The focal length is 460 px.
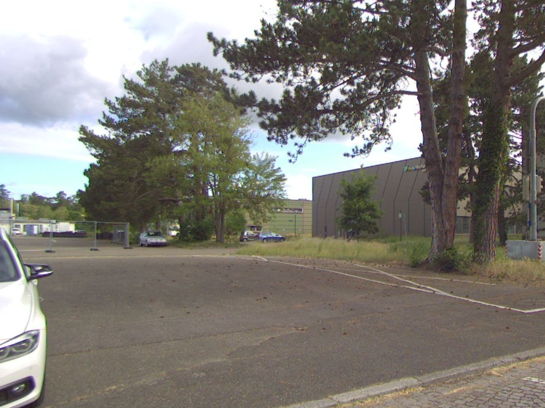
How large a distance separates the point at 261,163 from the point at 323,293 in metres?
34.1

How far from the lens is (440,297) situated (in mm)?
9083

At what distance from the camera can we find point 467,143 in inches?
1622

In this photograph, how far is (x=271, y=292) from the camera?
385 inches

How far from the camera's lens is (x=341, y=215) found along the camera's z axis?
4426 cm

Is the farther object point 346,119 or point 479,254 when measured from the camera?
point 479,254

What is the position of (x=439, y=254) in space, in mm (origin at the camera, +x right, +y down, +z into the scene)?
(5323, 1543, 14175)

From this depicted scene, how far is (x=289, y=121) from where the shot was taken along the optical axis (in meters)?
12.3

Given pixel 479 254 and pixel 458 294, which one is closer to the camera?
pixel 458 294

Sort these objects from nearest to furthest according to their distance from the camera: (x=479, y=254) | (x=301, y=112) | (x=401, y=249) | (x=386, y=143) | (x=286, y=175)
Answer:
(x=301, y=112) < (x=479, y=254) < (x=401, y=249) < (x=386, y=143) < (x=286, y=175)

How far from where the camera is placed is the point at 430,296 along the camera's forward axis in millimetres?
9163

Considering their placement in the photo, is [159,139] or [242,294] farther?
[159,139]

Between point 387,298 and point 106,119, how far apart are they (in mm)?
44846

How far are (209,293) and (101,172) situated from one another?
120ft

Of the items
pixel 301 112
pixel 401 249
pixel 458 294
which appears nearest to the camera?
pixel 458 294

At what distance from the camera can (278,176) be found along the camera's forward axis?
42.9 meters

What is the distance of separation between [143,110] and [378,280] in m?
40.9

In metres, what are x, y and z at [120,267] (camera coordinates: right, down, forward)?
(-4.36, 1.77, 13.84)

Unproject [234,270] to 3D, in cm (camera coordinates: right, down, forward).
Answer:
(-104, 179, 1295)

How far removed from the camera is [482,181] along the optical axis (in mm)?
14569

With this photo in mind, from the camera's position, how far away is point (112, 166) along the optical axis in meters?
43.4

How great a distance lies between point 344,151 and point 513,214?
2060 centimetres

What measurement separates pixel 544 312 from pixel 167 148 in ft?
137
